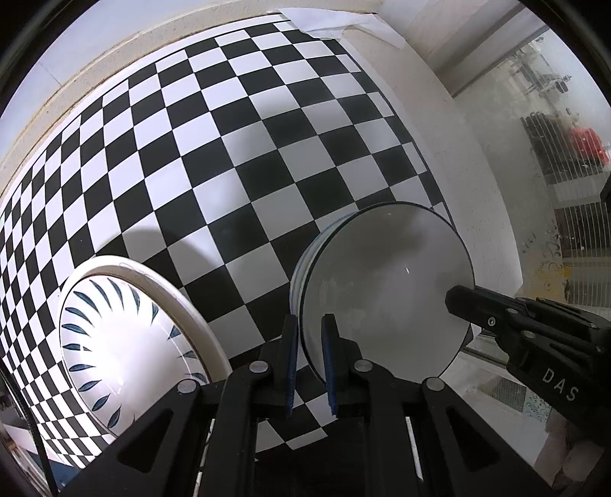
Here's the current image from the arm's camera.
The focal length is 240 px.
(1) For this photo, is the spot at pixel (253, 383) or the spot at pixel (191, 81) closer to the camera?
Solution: The spot at pixel (253, 383)
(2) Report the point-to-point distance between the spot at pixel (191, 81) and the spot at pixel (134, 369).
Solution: 30.8 cm
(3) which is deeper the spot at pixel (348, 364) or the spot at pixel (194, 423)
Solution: The spot at pixel (348, 364)
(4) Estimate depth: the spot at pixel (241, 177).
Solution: 19.2 cm
